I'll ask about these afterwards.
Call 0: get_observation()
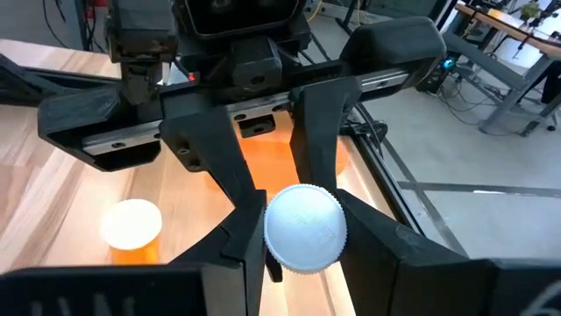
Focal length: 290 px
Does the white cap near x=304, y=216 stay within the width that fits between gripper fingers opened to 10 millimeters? No.
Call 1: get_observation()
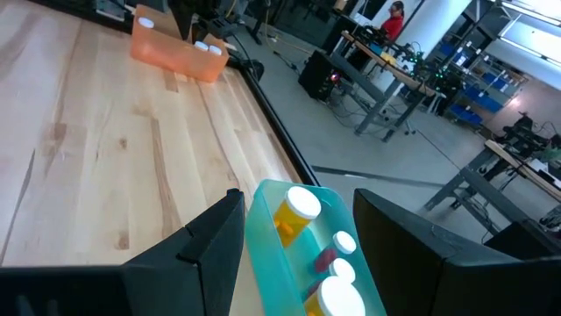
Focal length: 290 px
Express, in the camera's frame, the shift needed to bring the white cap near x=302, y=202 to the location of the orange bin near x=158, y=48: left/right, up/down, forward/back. 252 millimeters left, 254 millimeters up, 193 millimeters forward.
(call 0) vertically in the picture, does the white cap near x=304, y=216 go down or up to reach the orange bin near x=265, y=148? Up.
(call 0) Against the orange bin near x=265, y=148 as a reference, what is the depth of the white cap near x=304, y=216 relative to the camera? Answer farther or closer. Closer.
